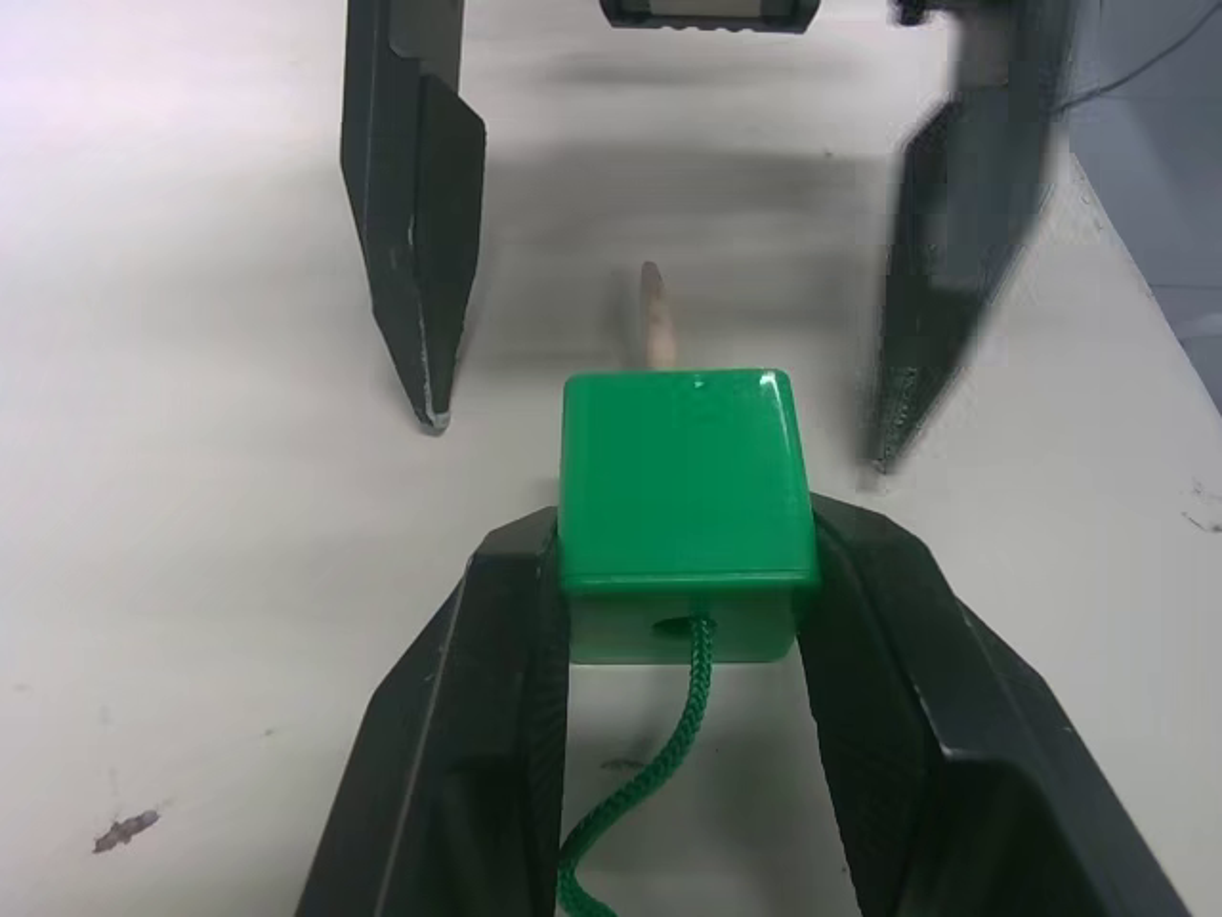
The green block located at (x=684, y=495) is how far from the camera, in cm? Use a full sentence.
The green block located at (x=684, y=495) has a depth from the camera of 8.2 centimeters.
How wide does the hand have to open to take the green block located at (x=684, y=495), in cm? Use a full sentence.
In reality, the green block located at (x=684, y=495) is 2.7 centimeters wide.
